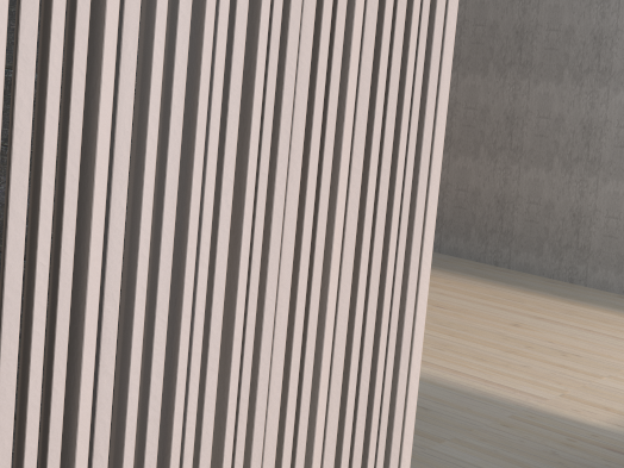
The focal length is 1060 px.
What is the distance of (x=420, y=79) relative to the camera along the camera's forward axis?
1.41m

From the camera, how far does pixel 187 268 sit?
115 cm

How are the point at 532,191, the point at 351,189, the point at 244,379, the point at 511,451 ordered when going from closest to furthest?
the point at 244,379 < the point at 351,189 < the point at 511,451 < the point at 532,191

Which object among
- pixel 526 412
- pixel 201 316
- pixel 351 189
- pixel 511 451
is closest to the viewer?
pixel 201 316

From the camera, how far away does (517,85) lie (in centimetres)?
608

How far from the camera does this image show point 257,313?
1.28 m

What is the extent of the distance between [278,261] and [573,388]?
2.94 metres

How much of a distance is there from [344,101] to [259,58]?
0.55ft

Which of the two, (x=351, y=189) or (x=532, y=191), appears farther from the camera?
(x=532, y=191)

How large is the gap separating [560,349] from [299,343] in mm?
3381

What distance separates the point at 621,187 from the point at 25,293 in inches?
199

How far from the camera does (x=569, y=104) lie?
19.2 feet

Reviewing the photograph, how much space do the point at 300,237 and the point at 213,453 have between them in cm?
28

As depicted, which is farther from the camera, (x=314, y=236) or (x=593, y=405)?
(x=593, y=405)

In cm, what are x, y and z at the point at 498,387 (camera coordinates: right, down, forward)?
(69, 56, 389)

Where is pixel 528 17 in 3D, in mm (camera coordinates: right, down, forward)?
(1250, -1253, 5998)

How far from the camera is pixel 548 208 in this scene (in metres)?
6.00

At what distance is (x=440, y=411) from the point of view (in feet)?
11.7

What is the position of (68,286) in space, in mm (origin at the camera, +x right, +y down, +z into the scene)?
(-234, 50, 1036)

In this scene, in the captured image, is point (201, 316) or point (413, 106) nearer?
point (201, 316)

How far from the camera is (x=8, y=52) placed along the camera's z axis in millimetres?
1945

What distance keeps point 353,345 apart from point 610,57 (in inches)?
185

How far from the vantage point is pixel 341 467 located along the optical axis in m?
1.43
